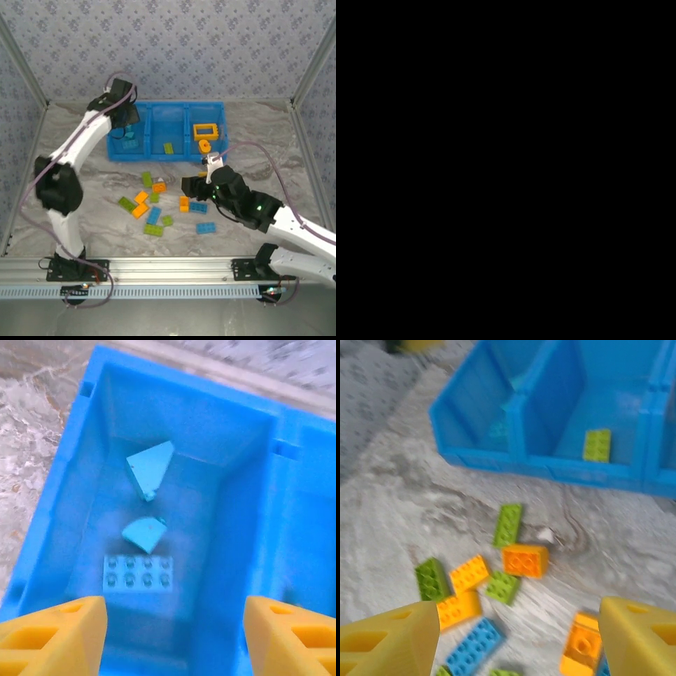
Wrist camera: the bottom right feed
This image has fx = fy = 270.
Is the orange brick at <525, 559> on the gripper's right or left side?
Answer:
right
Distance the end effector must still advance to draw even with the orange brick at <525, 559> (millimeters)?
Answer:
190 mm
